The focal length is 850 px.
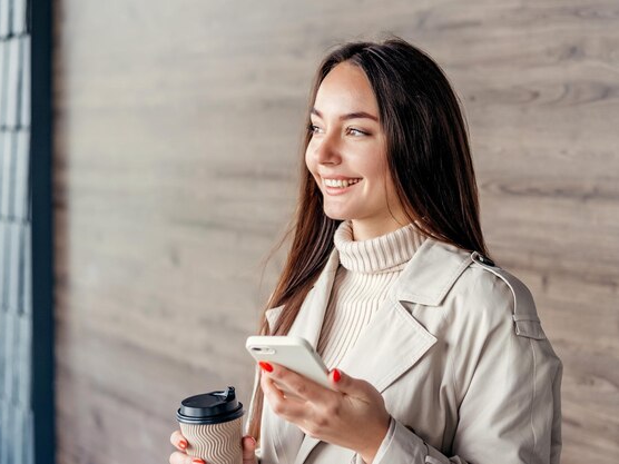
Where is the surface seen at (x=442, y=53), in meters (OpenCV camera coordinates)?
(0.32, -0.43, 2.04)

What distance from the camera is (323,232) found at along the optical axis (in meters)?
1.58

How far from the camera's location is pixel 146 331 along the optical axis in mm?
3158

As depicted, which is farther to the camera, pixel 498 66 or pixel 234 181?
pixel 234 181

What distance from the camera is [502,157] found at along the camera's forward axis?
1.91 m

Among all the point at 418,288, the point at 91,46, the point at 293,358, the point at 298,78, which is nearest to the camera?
the point at 293,358

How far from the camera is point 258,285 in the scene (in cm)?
264

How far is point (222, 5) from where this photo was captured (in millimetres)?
2748

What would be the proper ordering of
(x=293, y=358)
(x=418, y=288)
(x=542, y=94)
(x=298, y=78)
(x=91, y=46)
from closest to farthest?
(x=293, y=358), (x=418, y=288), (x=542, y=94), (x=298, y=78), (x=91, y=46)

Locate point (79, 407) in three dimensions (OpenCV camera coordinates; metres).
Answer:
(-0.99, 0.76, 3.64)

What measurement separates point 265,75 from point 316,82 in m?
1.10

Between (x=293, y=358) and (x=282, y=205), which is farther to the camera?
(x=282, y=205)

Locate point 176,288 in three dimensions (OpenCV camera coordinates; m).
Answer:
(-0.47, 0.20, 3.00)

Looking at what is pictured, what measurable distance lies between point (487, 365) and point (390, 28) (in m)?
1.22

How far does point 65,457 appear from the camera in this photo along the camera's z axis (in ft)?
12.3

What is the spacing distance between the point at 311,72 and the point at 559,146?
34.8 inches

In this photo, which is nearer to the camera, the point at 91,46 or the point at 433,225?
the point at 433,225

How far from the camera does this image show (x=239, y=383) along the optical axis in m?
2.72

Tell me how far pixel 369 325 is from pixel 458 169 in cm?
29

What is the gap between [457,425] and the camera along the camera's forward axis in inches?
49.8

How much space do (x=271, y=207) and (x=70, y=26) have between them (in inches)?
60.9

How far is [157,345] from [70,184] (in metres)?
0.93

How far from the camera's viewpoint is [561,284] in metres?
1.80
